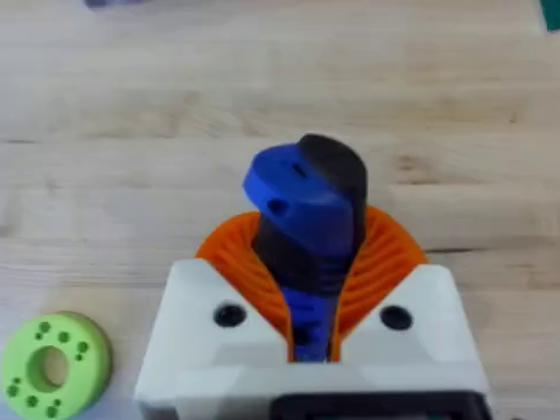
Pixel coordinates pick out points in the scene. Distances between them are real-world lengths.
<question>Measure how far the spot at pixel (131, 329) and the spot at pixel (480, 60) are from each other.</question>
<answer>The spot at pixel (131, 329) and the spot at pixel (480, 60) sit about 405 millimeters from each other.</answer>
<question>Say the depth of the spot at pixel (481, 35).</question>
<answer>In this image, the depth of the spot at pixel (481, 35) is roughly 394 millimeters.</answer>
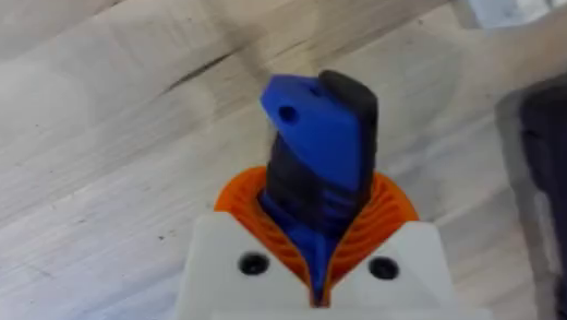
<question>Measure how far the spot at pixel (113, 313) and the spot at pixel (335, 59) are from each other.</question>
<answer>The spot at pixel (113, 313) and the spot at pixel (335, 59) sit about 253 millimeters from each other.</answer>
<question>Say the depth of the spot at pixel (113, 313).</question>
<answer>In this image, the depth of the spot at pixel (113, 313) is roughly 314 millimeters.</answer>
